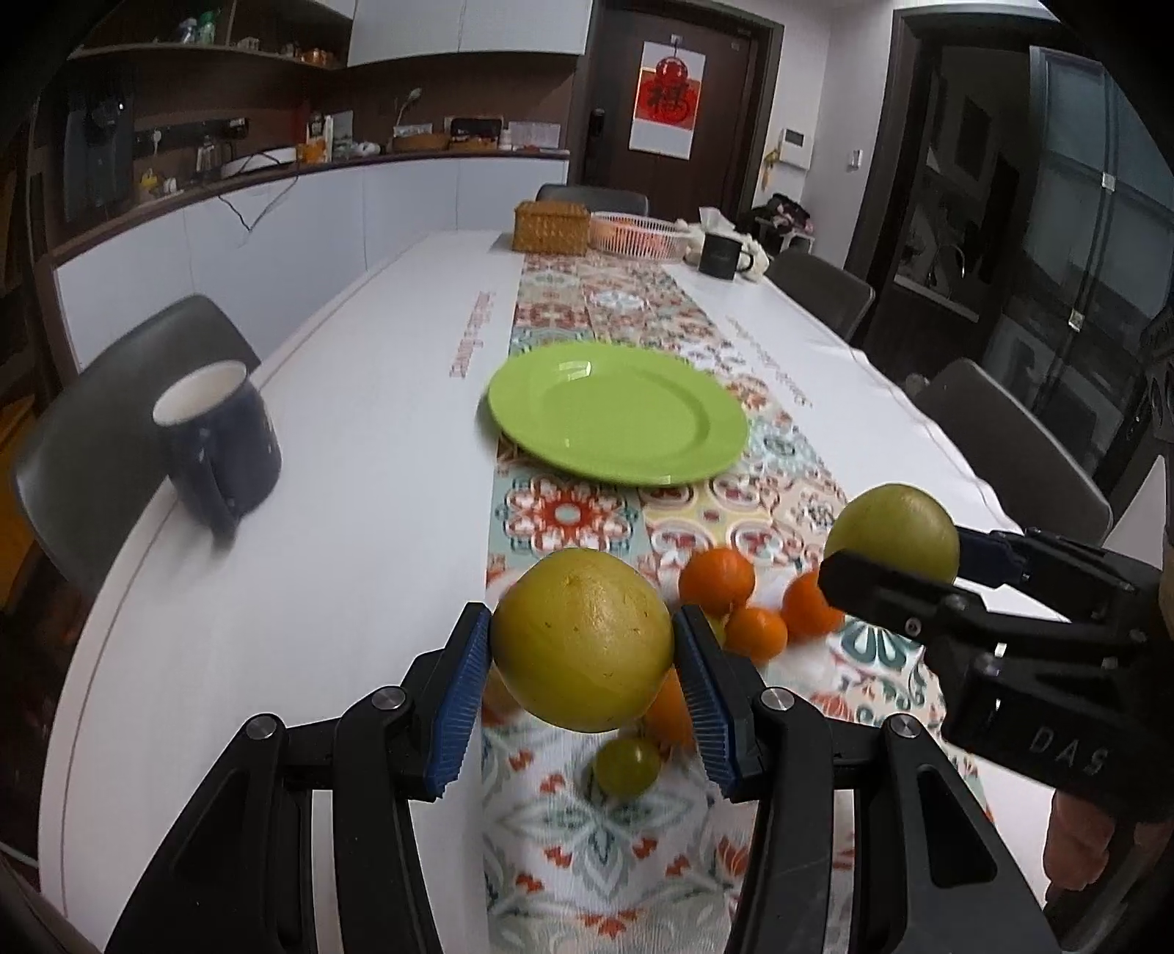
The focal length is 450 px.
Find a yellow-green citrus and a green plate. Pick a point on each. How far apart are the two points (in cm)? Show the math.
Yellow-green citrus: pixel (584, 650), depth ~ 9.7 cm
Green plate: pixel (618, 415), depth ~ 37.6 cm
Gap in the image plane ~ 10.9 cm
Depth gap = 37.6 - 9.7 = 27.9 cm
Straight-line distance = sqrt(gap in the image plane**2 + depth gap**2) = sqrt(10.9**2 + 27.9**2) = 30.0 cm
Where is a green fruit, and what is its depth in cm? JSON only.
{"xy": [626, 765], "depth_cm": 15.7}
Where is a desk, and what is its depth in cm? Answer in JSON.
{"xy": [353, 412], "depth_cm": 35.2}
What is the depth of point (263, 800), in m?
0.04
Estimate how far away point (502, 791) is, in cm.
16.2
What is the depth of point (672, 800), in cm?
16.5
